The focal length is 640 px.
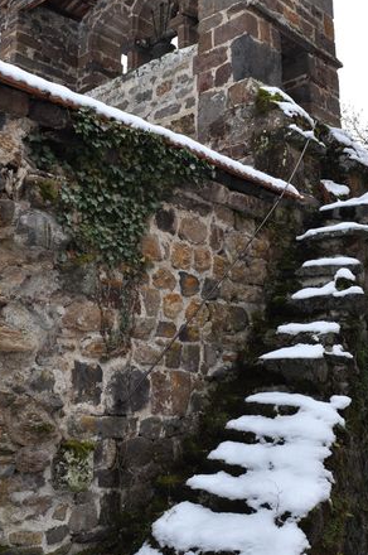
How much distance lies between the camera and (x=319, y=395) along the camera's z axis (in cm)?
409

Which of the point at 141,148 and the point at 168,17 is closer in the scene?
the point at 141,148

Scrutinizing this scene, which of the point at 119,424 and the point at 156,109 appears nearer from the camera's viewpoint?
the point at 119,424

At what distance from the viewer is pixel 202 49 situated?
668cm

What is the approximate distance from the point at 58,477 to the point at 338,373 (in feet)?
6.21

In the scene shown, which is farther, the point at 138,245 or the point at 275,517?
the point at 138,245

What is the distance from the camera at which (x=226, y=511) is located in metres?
3.52

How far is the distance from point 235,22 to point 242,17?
101mm

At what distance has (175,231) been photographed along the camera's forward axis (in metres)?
4.34

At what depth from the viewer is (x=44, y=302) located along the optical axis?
3.46 metres

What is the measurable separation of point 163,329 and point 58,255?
3.17 feet

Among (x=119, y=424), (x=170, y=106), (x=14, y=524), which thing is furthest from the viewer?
(x=170, y=106)

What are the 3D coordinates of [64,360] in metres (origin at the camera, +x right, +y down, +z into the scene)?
(-0.66, 0.45, 3.54)

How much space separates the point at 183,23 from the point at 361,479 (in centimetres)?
603

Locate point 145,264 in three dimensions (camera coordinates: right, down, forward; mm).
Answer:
(-247, -86, 4098)

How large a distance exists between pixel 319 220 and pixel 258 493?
9.47ft

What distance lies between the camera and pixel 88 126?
3.62m

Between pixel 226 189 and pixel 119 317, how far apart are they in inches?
56.2

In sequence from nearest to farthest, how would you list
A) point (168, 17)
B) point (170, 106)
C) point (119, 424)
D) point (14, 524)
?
point (14, 524)
point (119, 424)
point (170, 106)
point (168, 17)

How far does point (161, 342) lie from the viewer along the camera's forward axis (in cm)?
415

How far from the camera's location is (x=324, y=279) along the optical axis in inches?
194

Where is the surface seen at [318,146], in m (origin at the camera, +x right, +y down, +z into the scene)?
(1.27, -1.23, 5.95)

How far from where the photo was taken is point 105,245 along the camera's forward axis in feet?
12.4
